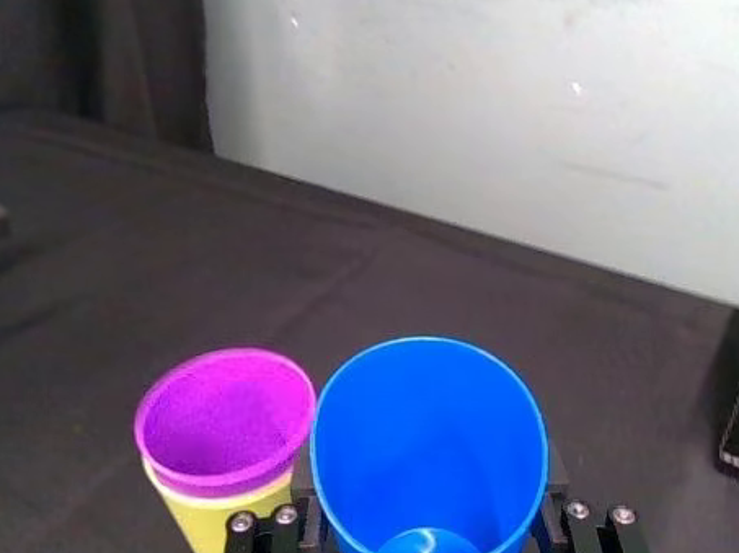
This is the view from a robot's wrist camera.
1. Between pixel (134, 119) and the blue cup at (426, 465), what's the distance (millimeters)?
Best guess: 846 millimeters.
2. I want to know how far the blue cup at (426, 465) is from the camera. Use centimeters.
19 centimeters or so.
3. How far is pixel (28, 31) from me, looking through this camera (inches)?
31 inches, roughly.
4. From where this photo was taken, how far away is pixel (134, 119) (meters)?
Roughly 0.91 meters.
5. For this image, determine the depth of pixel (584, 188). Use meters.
I'd say 0.72 meters.
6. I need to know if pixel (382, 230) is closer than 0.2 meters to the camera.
no
